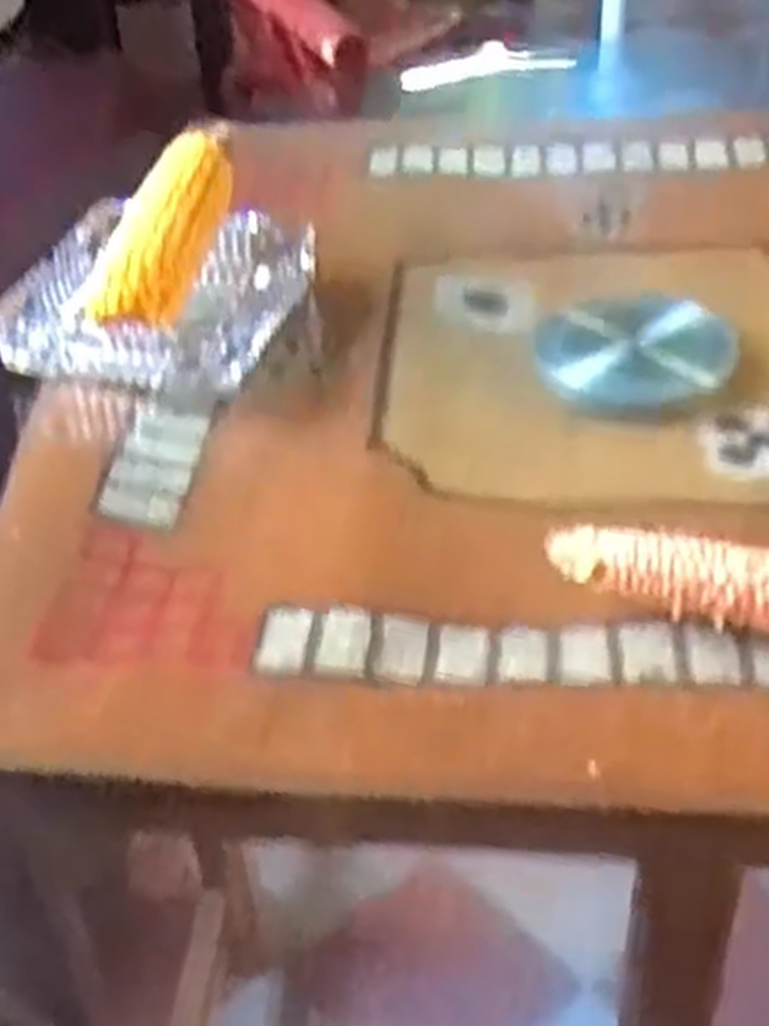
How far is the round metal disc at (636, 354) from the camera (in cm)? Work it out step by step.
Opposite edges: (533, 354), (740, 354)
True span ~ 11.7 cm
Apparent span = 740 - 533 = 207 px
Focal length ~ 1280 px
Depth = focal length * true span / apparent span = 1280 * 11.7 / 207 = 72.3 cm
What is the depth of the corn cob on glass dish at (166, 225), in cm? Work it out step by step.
Opposite edges: (214, 125), (118, 322)
True span ~ 12.8 cm
Apparent span = sqrt((214 - 118)**2 + (322 - 125)**2) = 219 px
Depth = focal length * true span / apparent span = 1280 * 12.8 / 219 = 74.8 cm
